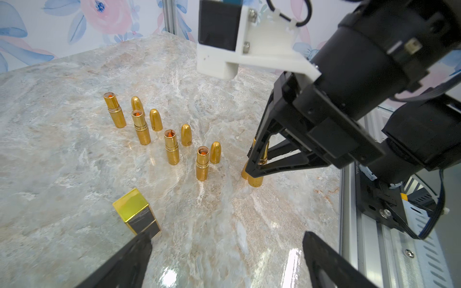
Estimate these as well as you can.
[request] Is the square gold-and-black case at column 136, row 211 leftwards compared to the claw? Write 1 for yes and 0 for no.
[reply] 1
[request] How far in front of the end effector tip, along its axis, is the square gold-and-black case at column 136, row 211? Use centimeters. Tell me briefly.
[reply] Close to 4.0 cm.
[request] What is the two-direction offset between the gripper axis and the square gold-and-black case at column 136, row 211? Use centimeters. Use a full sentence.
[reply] It's 8.0 cm left and 2.4 cm down in the gripper's frame.
